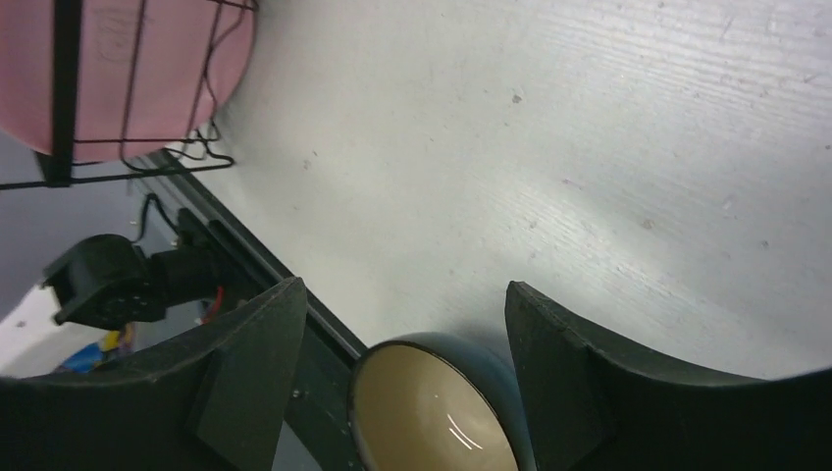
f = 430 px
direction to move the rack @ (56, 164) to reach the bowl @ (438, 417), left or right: right
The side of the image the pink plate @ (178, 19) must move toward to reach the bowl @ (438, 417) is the right.
